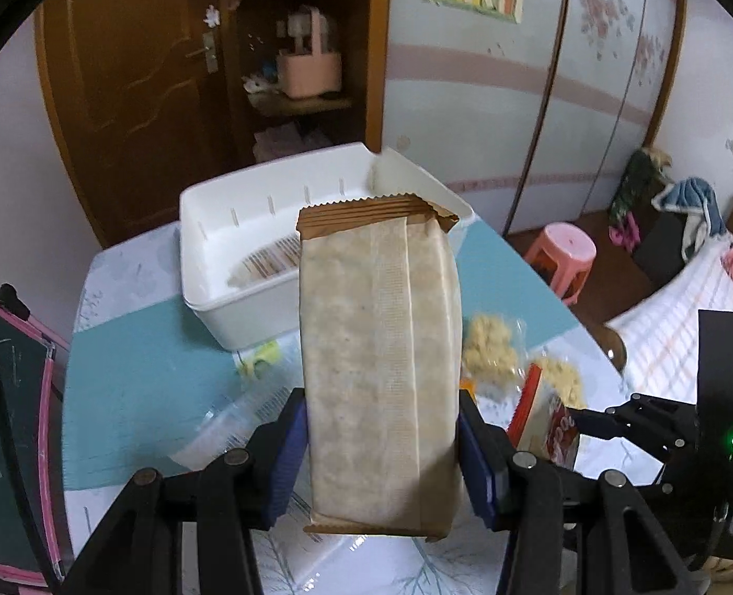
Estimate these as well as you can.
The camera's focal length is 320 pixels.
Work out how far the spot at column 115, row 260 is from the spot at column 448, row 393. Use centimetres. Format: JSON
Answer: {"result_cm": 57.5}
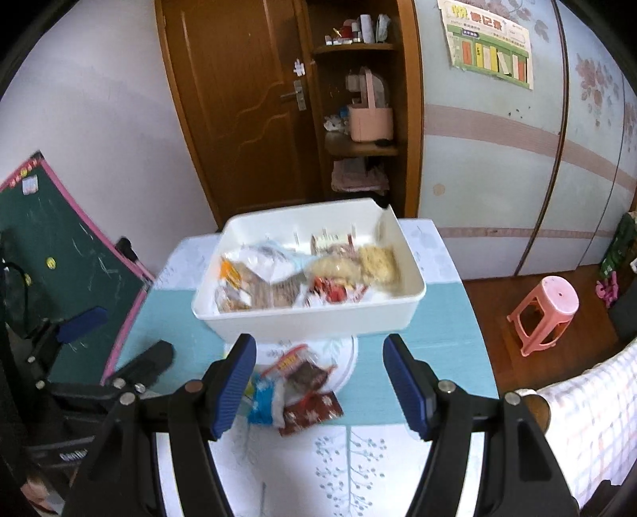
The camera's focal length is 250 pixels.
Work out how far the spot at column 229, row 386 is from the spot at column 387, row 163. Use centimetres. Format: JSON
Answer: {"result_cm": 119.1}
